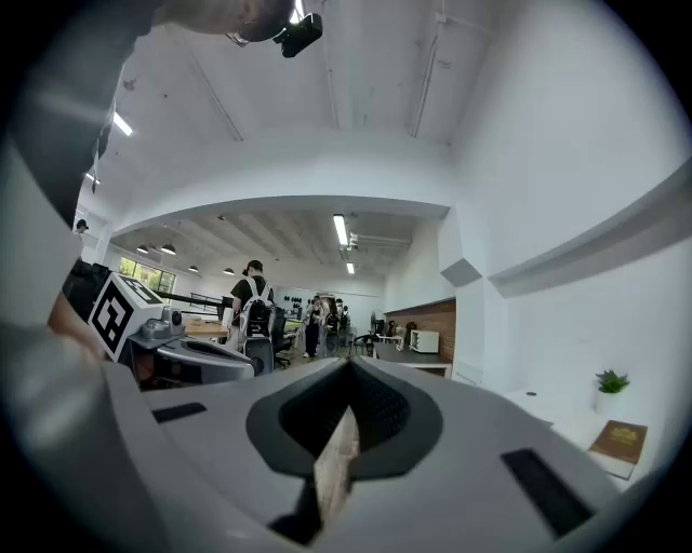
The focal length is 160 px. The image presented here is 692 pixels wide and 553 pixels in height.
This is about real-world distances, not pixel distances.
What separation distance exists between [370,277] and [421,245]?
9.519 feet

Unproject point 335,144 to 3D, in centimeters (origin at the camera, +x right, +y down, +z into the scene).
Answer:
(-14.2, -146.7, 151.5)

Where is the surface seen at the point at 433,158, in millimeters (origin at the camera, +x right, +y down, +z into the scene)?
(895, -1251, 1390)

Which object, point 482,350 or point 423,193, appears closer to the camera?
point 482,350

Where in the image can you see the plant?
(611, 380)

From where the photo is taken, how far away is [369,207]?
1.481 metres

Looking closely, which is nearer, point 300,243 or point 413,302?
point 413,302

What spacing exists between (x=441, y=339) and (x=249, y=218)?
15.537ft

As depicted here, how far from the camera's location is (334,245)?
5029 mm

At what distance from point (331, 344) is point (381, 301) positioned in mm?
2863

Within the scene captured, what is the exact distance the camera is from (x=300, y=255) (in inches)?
212.36

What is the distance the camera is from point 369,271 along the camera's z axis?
549.4cm

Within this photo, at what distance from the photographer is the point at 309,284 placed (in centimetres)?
551.8

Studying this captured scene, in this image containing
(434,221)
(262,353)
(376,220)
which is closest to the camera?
(262,353)

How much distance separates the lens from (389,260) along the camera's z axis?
17.311 feet

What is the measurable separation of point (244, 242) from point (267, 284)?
13.502 feet

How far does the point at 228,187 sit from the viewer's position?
61.03 inches

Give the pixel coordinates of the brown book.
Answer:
[620,445]

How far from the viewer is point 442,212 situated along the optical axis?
134.5 centimetres
